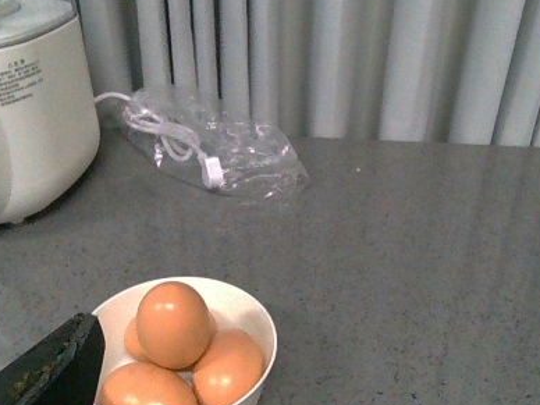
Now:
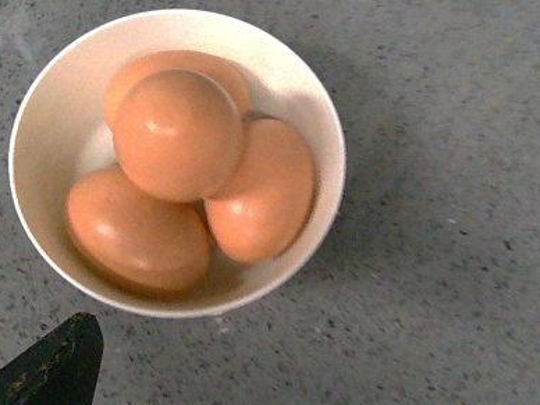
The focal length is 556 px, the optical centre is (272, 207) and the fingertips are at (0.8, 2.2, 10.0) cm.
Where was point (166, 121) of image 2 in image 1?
[166, 301]
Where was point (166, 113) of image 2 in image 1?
[166, 297]
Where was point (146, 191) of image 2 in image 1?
[154, 359]
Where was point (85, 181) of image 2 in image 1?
[116, 369]
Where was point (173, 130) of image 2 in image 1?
[170, 305]
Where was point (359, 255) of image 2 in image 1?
out of view
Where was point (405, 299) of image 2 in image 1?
out of view
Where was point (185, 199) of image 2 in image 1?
[178, 358]
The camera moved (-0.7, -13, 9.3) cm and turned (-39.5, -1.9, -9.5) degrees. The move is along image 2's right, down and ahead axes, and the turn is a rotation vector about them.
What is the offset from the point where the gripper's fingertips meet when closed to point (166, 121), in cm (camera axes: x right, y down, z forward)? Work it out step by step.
Same point in image 1: (166, 301)
Lens distortion: small
Without the rotation = (166, 301) rotated by (39.5, 1.9, 9.5) degrees = (191, -132)
Shift in y = -132 - 121 = -253 px
Pixels from centre = -132 - 207 = -339 px
Depth = (focal length * move down - pixels from centre * move ahead) / shift = (556 * (-13) - (-339) * 9.3) / (-253) = (-7228 - (-3152.7)) / (-253) = -4075.3 / (-253) = 16.1 cm
Right of the camera = (x - centre x) * depth / focal length = (166 - 272) * 16.1 / 556 = -3.1 cm
Down from the camera = (y - centre y) * depth / focal length = (121 - 207) * 16.1 / 556 = -2.5 cm
From the fingertips = (right, down, depth) - fingertips = (-3.1, -2.5, 16.1) - (0.8, 2.2, 10.0) = (-3.9, -4.7, 6.1) cm
Between the fingers? no
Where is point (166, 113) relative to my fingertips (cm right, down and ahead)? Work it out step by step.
Same point in image 1: (166, 297)
Lens distortion: small
Without the rotation = (166, 297) rotated by (39.5, 1.9, 9.5) degrees = (192, -137)
Shift in y = -137 - 113 = -250 px
Pixels from centre = -137 - 207 = -344 px
Depth = (focal length * move down - pixels from centre * move ahead) / shift = (556 * (-13) - (-344) * 9.3) / (-250) = (-7228 - (-3199.2)) / (-250) = -4028.8 / (-250) = 16.1 cm
Right of the camera = (x - centre x) * depth / focal length = (166 - 272) * 16.1 / 556 = -3.1 cm
Down from the camera = (y - centre y) * depth / focal length = (113 - 207) * 16.1 / 556 = -2.7 cm
From the fingertips = (right, down, depth) - fingertips = (-3.1, -2.7, 16.1) - (0.8, 2.2, 10.0) = (-3.9, -4.9, 6.1) cm
Between the fingers? no
